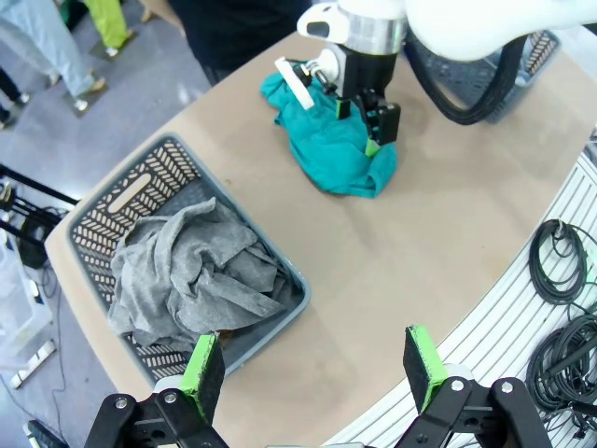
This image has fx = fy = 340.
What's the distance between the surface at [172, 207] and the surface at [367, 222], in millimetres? 313 millimetres.
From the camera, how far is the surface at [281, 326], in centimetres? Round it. 35 centimetres.
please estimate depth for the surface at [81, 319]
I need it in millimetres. 495 millimetres.
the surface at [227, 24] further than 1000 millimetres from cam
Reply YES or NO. NO.
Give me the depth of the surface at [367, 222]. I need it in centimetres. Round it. 50 centimetres.
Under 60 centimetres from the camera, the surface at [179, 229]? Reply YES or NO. YES.
